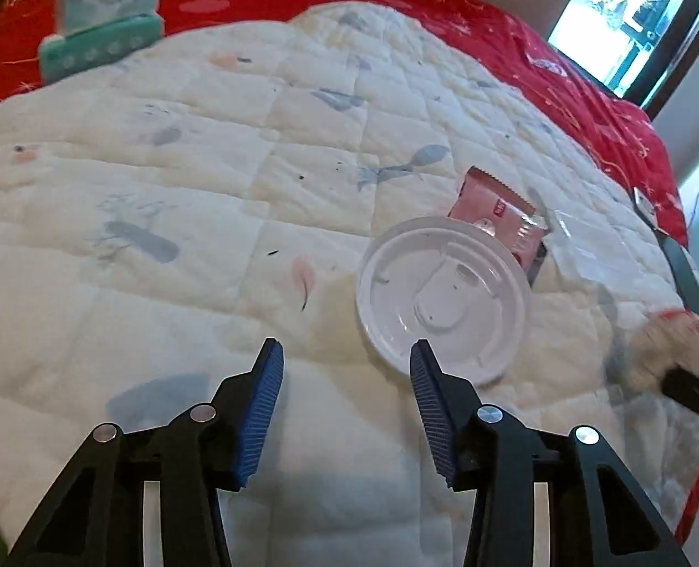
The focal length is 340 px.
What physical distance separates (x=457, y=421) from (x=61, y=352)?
14.7 cm

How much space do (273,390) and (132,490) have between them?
0.200 feet

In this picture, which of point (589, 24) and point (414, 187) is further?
point (589, 24)

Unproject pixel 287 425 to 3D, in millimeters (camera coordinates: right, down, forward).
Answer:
(-24, 56, 126)

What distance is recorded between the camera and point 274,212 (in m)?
0.189

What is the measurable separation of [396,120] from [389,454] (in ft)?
0.852

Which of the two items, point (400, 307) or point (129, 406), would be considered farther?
point (400, 307)

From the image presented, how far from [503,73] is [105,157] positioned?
2.183 feet

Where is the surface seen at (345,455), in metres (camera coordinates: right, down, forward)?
(-0.002, 0.070, 0.126)

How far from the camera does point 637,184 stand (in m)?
0.446

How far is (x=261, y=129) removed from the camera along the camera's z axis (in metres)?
0.226

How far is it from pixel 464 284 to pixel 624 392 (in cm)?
14.9

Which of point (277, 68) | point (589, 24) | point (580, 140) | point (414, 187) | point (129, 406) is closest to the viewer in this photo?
point (129, 406)

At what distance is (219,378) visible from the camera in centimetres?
12.6

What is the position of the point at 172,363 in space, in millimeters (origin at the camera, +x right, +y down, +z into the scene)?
(-70, 33, 121)

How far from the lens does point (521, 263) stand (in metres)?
0.194

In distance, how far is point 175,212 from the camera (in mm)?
165

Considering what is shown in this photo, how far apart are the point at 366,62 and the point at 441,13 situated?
727mm

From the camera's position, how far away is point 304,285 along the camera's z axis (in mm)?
168

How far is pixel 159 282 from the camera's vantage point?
0.138 m

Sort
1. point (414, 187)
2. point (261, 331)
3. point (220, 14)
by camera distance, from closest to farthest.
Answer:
point (261, 331)
point (414, 187)
point (220, 14)

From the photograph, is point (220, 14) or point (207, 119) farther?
point (220, 14)

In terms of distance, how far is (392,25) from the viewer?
446 mm
